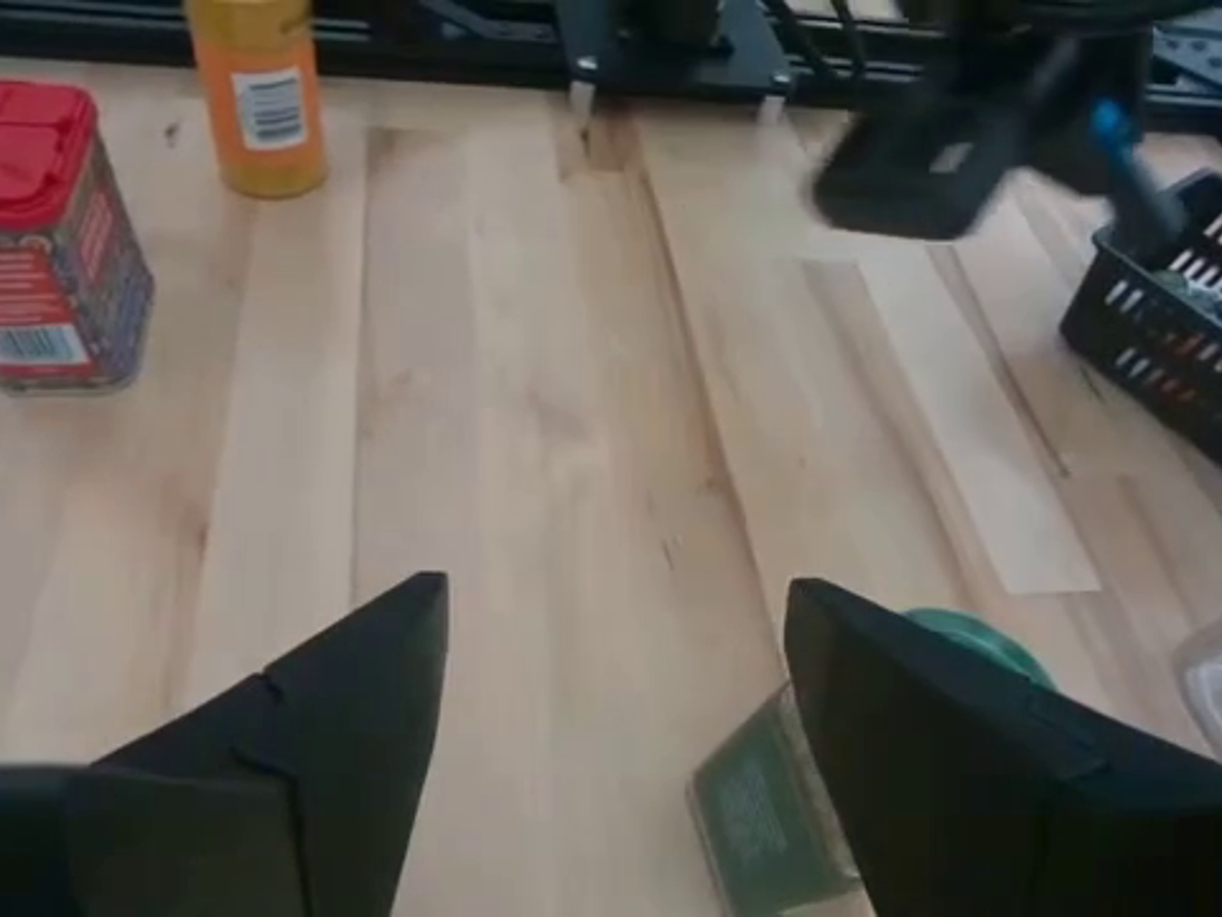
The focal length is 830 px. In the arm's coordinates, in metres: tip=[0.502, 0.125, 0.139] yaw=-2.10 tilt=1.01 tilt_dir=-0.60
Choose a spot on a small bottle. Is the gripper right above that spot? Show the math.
Small bottle: at (266, 156)
Going straight down, the gripper lands at: (535, 850)
Error right in the picture: about -0.120 m
Error up in the picture: about 0.261 m
Picture right, in the arm's axes = (cos(yaw), sin(yaw)) = (cos(-2.10), sin(-2.10)) = (-0.505, -0.863)
Picture up, in the arm's axes = (-sin(yaw), cos(yaw)) = (0.863, -0.505)
Move = error right * picture right + error up * picture up = -0.120 * (-0.505, -0.863) + 0.261 * (0.863, -0.505) = (0.286, -0.028) m
Target = tip + move = (0.502, 0.125) + (0.286, -0.028) = (0.788, 0.097) m
Distance to move = sqrt(0.286^2 + (-0.028)^2) = 0.287 m
Lined up (within 0.02 m)? 0.287 >= 0.02, so no
